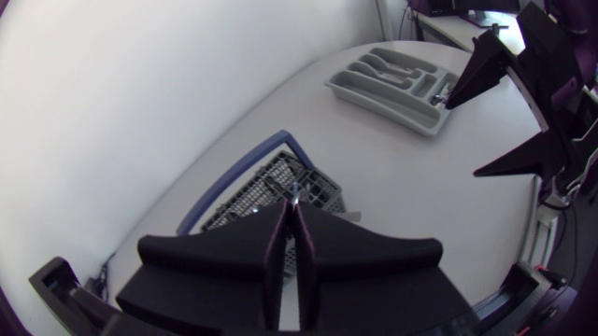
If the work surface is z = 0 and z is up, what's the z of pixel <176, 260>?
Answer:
About 35.0cm
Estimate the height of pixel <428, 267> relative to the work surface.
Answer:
About 32.4cm
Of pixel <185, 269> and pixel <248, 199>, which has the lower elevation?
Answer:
Pixel <248, 199>
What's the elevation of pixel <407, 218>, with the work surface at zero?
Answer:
About 0.0cm
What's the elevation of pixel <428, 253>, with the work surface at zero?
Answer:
About 32.9cm
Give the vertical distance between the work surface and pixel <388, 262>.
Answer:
About 33.2cm
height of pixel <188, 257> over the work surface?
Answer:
About 34.9cm
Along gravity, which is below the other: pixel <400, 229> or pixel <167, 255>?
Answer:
Pixel <400, 229>
